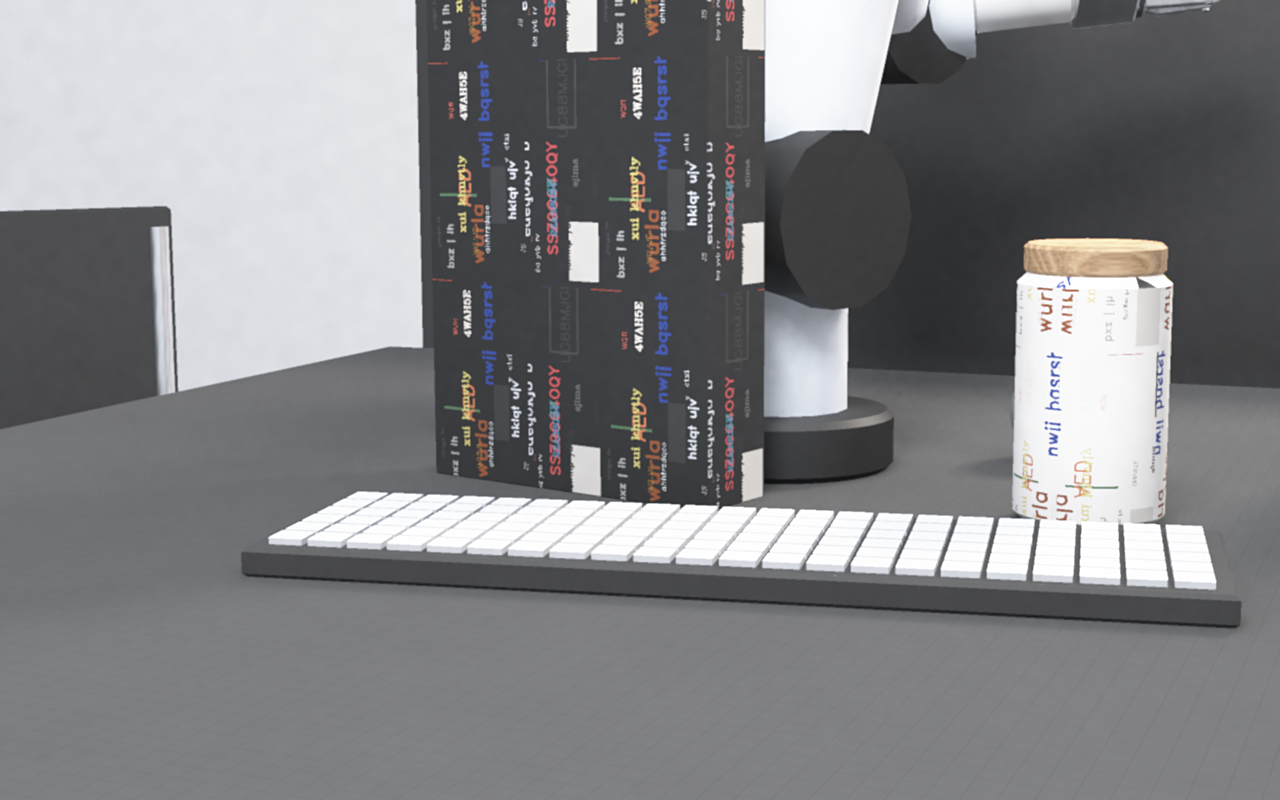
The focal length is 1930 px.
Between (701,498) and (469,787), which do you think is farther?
(701,498)

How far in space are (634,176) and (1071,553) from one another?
0.319 metres

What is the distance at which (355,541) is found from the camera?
2.861ft

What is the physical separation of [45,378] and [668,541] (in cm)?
214.5

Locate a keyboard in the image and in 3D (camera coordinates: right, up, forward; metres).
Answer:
(765, 557), at (0.054, -0.068, 0.836)

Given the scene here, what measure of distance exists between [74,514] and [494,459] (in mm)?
232

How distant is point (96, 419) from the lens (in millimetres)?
1344

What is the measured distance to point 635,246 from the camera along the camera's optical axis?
3.357 ft

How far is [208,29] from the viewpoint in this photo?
4763 mm

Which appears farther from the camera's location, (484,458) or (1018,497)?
(484,458)

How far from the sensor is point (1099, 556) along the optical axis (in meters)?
0.835

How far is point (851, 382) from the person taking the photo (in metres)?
1.511

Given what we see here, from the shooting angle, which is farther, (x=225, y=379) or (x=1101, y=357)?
(x=225, y=379)

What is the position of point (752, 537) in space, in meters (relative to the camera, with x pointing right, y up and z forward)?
(0.051, -0.062, 0.876)

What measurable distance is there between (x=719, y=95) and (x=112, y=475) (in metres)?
0.427

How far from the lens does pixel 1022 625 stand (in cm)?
78.7

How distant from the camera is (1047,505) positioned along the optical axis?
96.0cm

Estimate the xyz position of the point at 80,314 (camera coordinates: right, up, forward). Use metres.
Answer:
(-0.822, 0.126, 2.840)
